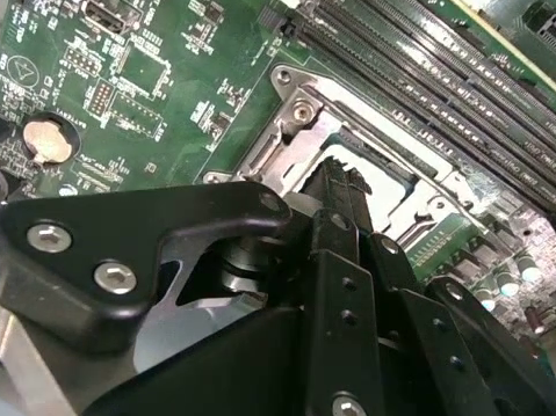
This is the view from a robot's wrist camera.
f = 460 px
Question: camera to the surface at 332,293 distance pls
a: 17 millimeters
b: 86 millimeters
c: 29 millimeters
d: 50 millimeters
Answer: b

Question: Camera distance of the surface at 441,402?
a: 71 millimeters
b: 37 millimeters
Answer: a

Question: How far into the scene is the surface at 549,225, counting from the camera?
a: 193 millimeters
b: 319 millimeters
Answer: a

